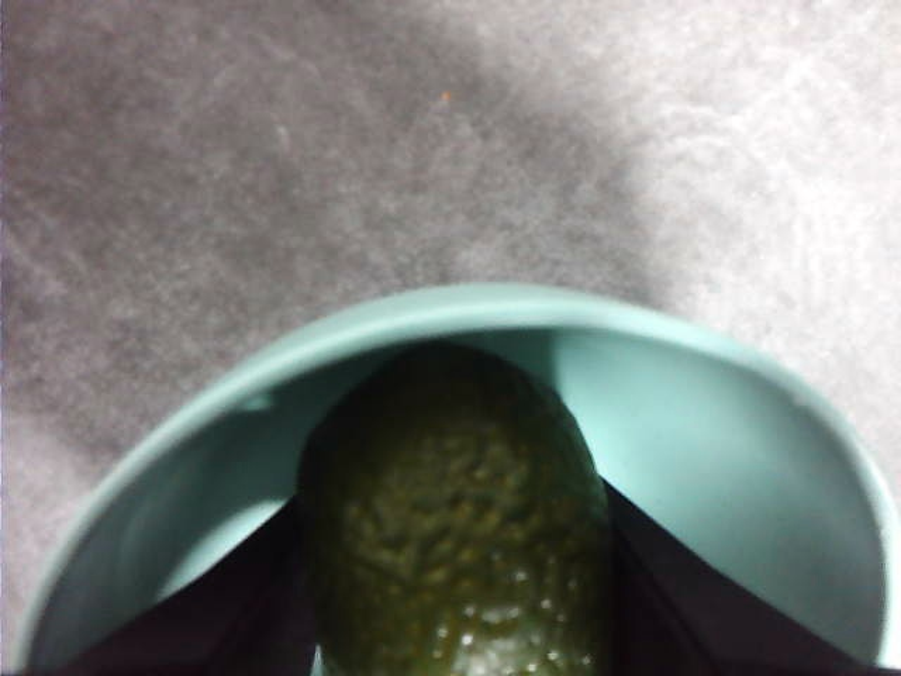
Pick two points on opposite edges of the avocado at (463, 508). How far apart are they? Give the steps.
Real size ≈ 4.4 cm
Edge pixels: (296, 508), (607, 508)
Size in pixels = 607 - 296 = 311 px
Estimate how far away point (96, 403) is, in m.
0.126
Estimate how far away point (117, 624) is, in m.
0.136
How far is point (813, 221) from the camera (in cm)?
13.3
